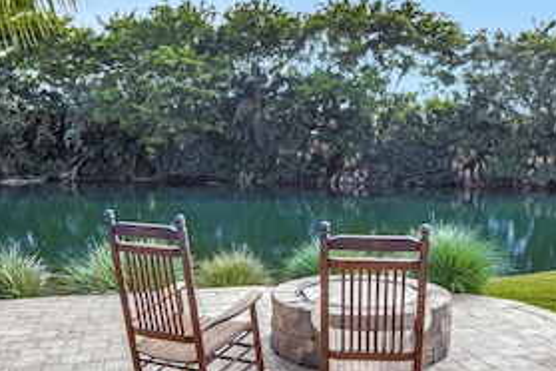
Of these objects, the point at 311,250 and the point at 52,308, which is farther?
the point at 311,250

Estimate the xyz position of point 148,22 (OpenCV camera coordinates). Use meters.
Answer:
(-5.13, -6.70, 26.03)

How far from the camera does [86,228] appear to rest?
55.6 feet

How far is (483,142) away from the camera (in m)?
27.7

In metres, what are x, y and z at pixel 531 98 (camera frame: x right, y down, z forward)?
(11.57, -3.98, 26.12)

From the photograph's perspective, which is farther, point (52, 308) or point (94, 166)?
point (94, 166)

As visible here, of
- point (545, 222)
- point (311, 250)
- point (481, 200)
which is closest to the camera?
point (311, 250)

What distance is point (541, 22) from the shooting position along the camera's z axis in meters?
26.6

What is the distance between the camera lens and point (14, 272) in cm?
747

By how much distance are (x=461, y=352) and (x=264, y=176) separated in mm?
25797

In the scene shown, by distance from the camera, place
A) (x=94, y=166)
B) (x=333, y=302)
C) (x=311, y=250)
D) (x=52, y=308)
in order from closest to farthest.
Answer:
(x=333, y=302) < (x=52, y=308) < (x=311, y=250) < (x=94, y=166)

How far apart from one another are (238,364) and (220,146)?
25.9 meters

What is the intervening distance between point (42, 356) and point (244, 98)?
24380 millimetres

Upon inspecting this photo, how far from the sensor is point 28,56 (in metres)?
26.8

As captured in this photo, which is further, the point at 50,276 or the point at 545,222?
the point at 545,222

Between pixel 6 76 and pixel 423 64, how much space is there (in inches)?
722

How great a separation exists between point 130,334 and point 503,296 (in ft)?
15.1

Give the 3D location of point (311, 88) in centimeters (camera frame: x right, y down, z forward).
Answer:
(157, -415, 2598)

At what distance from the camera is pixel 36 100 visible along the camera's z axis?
2856 cm

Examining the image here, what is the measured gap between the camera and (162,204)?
2305 cm

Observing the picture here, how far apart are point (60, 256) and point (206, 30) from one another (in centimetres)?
1578

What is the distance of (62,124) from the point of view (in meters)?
29.6

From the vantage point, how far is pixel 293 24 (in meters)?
26.2
